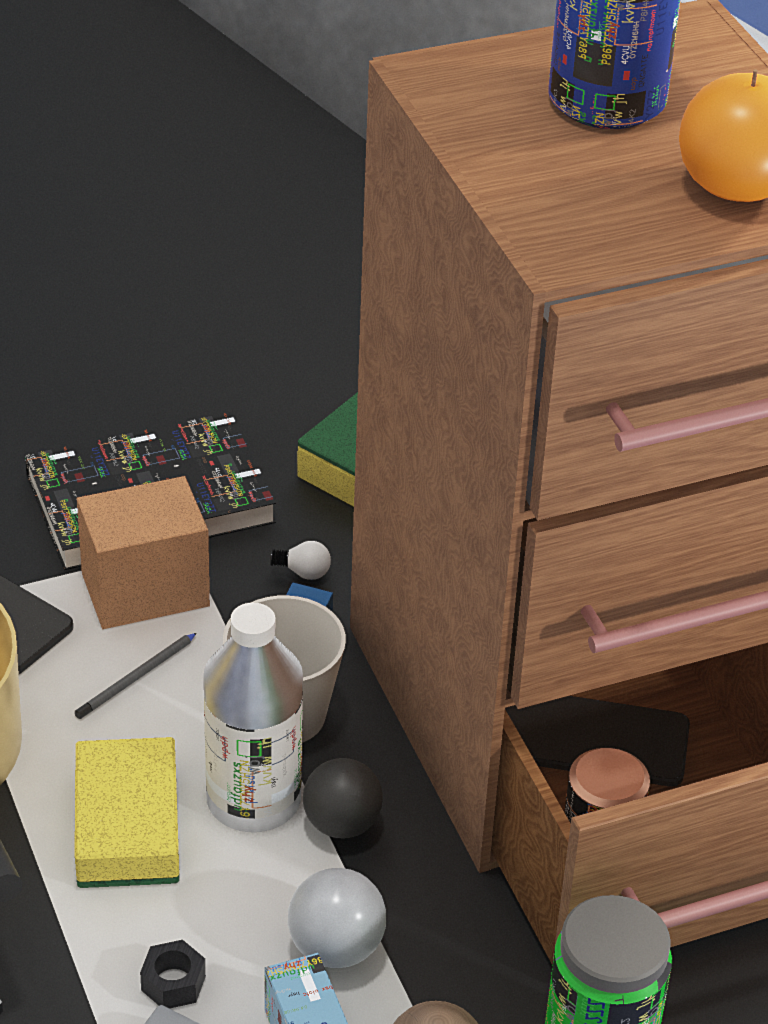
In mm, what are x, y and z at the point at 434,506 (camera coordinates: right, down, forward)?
(34, -4, 1602)

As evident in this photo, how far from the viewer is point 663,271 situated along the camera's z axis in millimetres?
1375

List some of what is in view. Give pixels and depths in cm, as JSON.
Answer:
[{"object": "nut", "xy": [173, 960], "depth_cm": 161.3}, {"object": "ball", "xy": [342, 798], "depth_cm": 167.2}]

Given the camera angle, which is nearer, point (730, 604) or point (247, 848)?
point (730, 604)

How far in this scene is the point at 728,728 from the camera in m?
1.79

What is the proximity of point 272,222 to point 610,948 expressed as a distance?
3.245 ft

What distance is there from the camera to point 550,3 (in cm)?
205.5

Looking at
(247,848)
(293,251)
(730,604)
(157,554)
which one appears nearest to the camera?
(730,604)

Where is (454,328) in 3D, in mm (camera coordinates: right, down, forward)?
(44, -114, 1486)

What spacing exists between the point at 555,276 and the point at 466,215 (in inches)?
3.43

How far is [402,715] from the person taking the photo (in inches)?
70.25

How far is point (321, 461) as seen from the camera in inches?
77.30

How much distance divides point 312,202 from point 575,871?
940 mm

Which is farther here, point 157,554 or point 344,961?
point 157,554

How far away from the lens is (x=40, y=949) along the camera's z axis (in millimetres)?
1629

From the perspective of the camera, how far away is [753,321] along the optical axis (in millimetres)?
1412

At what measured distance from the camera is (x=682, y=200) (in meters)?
1.42

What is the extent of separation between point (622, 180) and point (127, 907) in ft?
2.01
